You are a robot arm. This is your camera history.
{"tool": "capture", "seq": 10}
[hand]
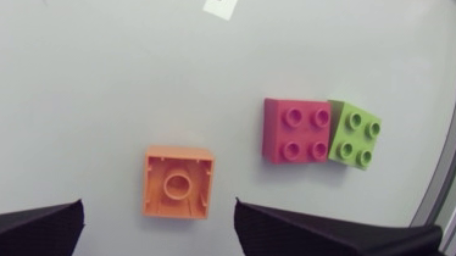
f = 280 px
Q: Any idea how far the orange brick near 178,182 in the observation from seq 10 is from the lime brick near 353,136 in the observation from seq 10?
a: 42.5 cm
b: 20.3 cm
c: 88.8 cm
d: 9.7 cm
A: d
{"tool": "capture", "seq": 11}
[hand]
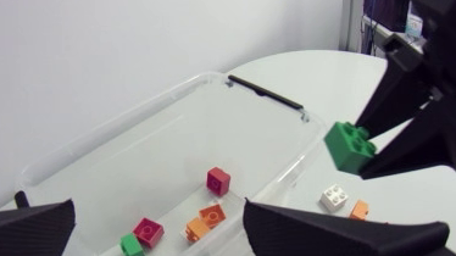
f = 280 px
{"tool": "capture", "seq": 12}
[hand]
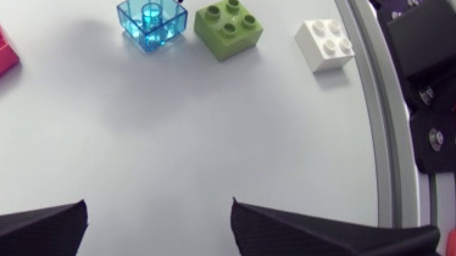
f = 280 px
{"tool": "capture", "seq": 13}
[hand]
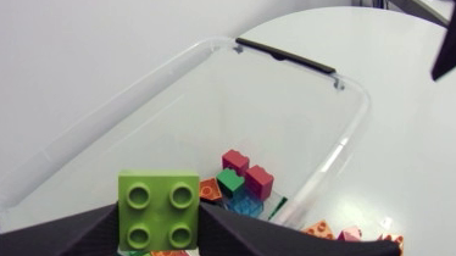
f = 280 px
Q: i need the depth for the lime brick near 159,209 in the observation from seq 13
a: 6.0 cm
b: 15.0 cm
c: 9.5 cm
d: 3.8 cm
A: c
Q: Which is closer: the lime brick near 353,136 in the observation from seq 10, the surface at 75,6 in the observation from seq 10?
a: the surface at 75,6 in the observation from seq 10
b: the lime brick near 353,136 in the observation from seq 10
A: a
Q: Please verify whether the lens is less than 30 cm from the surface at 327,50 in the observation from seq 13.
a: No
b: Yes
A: a
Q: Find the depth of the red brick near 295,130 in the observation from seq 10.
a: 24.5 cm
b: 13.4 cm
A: b
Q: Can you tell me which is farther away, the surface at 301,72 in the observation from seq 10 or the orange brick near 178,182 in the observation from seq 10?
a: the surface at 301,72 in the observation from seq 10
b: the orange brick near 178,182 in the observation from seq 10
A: a
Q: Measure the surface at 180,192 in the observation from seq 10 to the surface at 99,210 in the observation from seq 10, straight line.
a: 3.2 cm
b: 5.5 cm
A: b
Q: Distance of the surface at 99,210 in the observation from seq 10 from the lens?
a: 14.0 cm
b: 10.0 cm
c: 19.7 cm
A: a
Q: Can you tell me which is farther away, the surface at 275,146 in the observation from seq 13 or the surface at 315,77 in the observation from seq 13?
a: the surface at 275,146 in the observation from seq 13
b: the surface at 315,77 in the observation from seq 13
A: a
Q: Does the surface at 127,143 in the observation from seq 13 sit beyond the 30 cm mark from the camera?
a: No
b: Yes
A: a
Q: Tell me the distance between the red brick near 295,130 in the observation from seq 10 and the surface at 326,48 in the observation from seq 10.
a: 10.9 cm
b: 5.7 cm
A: b
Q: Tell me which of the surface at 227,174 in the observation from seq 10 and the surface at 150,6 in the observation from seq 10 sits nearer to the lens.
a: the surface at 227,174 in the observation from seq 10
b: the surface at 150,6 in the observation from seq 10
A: b
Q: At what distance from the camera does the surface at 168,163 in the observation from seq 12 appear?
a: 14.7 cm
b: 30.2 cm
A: a
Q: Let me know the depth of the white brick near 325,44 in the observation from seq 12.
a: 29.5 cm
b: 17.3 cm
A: b
